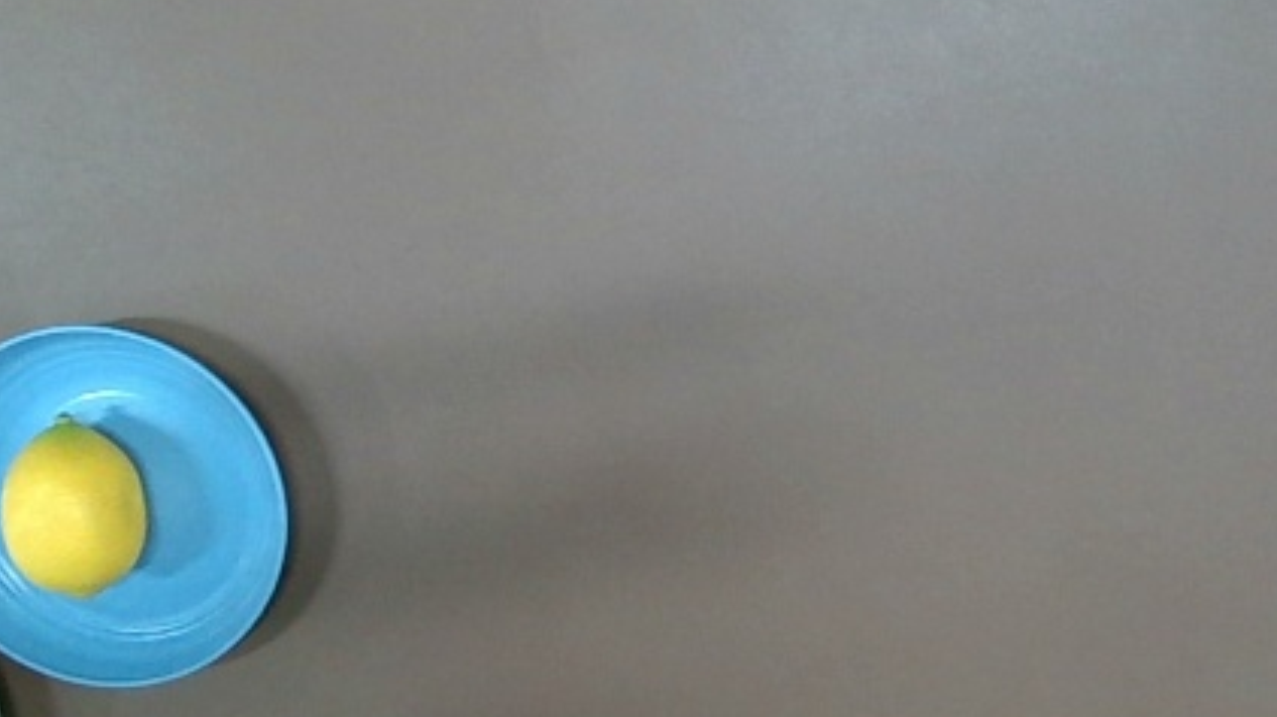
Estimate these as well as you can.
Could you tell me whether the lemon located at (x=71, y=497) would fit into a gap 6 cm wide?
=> No
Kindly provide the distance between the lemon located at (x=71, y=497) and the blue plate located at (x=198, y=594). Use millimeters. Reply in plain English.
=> In the real scene, the lemon located at (x=71, y=497) and the blue plate located at (x=198, y=594) are separated by 90 mm, point to point.
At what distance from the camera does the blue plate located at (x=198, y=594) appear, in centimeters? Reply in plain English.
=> The blue plate located at (x=198, y=594) has a depth from the camera of 62.8 cm.
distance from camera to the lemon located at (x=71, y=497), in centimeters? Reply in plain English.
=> The camera is separated from the lemon located at (x=71, y=497) by 57.1 cm.
